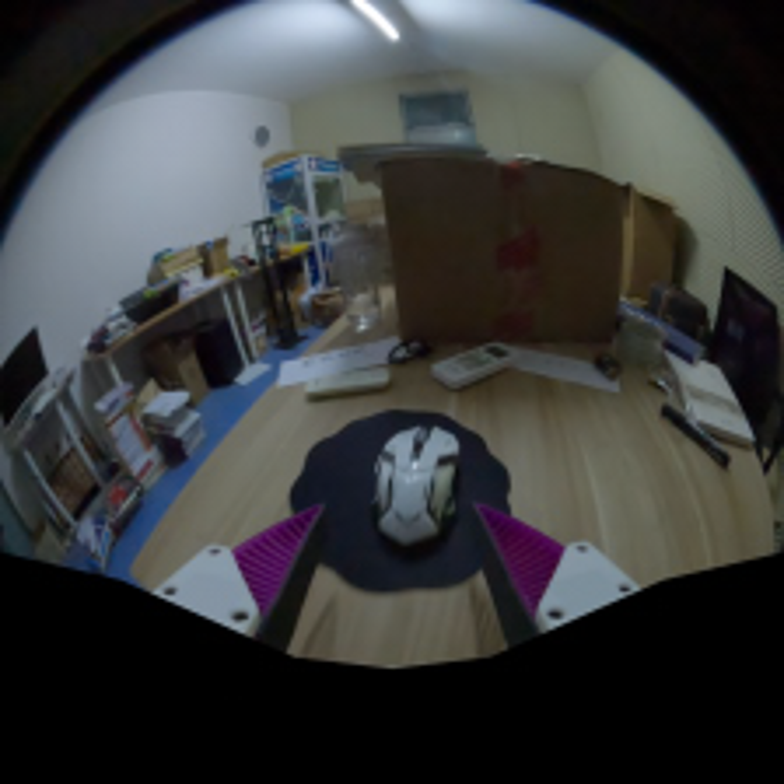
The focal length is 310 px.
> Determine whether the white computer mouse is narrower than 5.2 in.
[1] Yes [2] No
[1]
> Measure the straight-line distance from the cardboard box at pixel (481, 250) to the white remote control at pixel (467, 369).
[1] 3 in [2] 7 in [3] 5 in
[2]
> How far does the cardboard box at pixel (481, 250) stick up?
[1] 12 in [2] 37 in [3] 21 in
[1]
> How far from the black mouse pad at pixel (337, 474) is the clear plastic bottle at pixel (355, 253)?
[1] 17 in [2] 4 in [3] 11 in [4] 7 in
[1]
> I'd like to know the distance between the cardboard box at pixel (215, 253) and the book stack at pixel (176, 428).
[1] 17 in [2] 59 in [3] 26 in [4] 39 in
[2]
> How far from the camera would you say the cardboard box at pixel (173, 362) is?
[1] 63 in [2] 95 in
[1]
